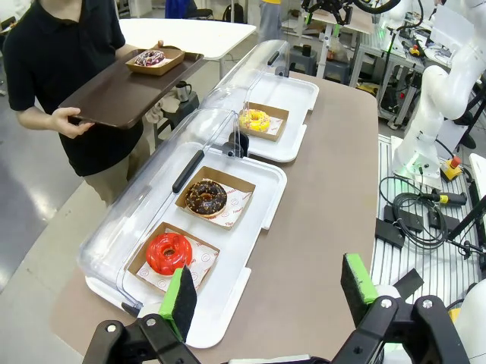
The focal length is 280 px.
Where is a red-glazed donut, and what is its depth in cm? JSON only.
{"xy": [169, 252], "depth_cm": 52.0}
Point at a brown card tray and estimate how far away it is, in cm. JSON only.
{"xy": [115, 98], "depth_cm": 60.9}
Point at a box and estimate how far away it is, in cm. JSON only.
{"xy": [175, 56], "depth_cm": 72.6}
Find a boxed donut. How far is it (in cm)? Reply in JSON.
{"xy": [238, 189], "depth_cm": 64.9}
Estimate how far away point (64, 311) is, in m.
0.443
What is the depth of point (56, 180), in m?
1.764
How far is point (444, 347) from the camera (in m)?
0.064
